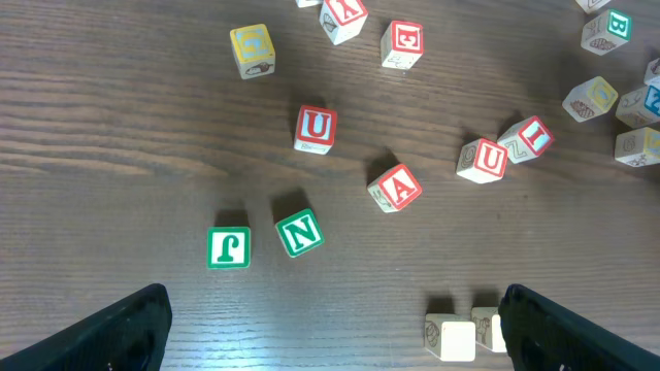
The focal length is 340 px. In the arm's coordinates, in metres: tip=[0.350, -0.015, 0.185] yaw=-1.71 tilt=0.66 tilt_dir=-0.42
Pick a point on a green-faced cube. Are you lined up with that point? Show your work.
Green-faced cube: pixel (228, 237)
Going straight down, the gripper lands at: (282, 266)
Offset right in the picture ≈ -0.043 m
Offset up in the picture ≈ 0.022 m
Picture right, in the arm's axes = (cos(yaw), sin(yaw)) = (cos(-1.71), sin(-1.71)) = (-0.139, -0.990)
Picture up, in the arm's axes = (-sin(yaw), cos(yaw)) = (0.990, -0.139)
Move = offset right * picture right + offset up * picture up = -0.043 * (-0.139, -0.990) + 0.022 * (0.990, -0.139) = (0.028, 0.040) m
Goal = tip + move = (0.350, -0.015) + (0.028, 0.040) = (0.378, 0.025) m
Distance to move = sqrt(0.028^2 + 0.040^2) = 0.049 m
Lined up (within 0.02 m)? 0.049 >= 0.02, so no
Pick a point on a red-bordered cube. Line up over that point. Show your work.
Red-bordered cube: pixel (317, 119)
Going straight down, the gripper lands at: (282, 266)
Offset right in the picture ≈ 0.021 m
Offset up in the picture ≈ 0.118 m
Picture right, in the arm's axes = (cos(yaw), sin(yaw)) = (cos(-1.71), sin(-1.71)) = (-0.139, -0.990)
Picture up, in the arm's axes = (-sin(yaw), cos(yaw)) = (0.990, -0.139)
Move = offset right * picture right + offset up * picture up = 0.021 * (-0.139, -0.990) + 0.118 * (0.990, -0.139) = (0.114, -0.037) m
Goal = tip + move = (0.350, -0.015) + (0.114, -0.037) = (0.464, -0.052) m
Distance to move = sqrt(0.114^2 + (-0.037)^2) = 0.120 m
Lined up to begin with (within 0.02 m)? 0.120 >= 0.02, so no
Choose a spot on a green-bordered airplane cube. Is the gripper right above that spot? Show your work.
Green-bordered airplane cube: pixel (608, 30)
Going straight down, the gripper lands at: (282, 266)
Offset right in the picture ≈ 0.331 m
Offset up in the picture ≈ 0.243 m
Picture right, in the arm's axes = (cos(yaw), sin(yaw)) = (cos(-1.71), sin(-1.71)) = (-0.139, -0.990)
Picture up, in the arm's axes = (-sin(yaw), cos(yaw)) = (0.990, -0.139)
Move = offset right * picture right + offset up * picture up = 0.331 * (-0.139, -0.990) + 0.243 * (0.990, -0.139) = (0.195, -0.361) m
Goal = tip + move = (0.350, -0.015) + (0.195, -0.361) = (0.545, -0.376) m
Distance to move = sqrt(0.195^2 + (-0.361)^2) = 0.410 m
Lined up (within 0.02 m)? 0.410 >= 0.02, so no
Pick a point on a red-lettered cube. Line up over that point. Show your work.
Red-lettered cube: pixel (395, 189)
Going straight down, the gripper lands at: (282, 266)
Offset right in the picture ≈ 0.088 m
Offset up in the picture ≈ 0.063 m
Picture right, in the arm's axes = (cos(yaw), sin(yaw)) = (cos(-1.71), sin(-1.71)) = (-0.139, -0.990)
Picture up, in the arm's axes = (-sin(yaw), cos(yaw)) = (0.990, -0.139)
Move = offset right * picture right + offset up * picture up = 0.088 * (-0.139, -0.990) + 0.063 * (0.990, -0.139) = (0.050, -0.096) m
Goal = tip + move = (0.350, -0.015) + (0.050, -0.096) = (0.400, -0.111) m
Distance to move = sqrt(0.050^2 + (-0.096)^2) = 0.108 m
Lined up to begin with (within 0.02 m)? 0.108 >= 0.02, so no
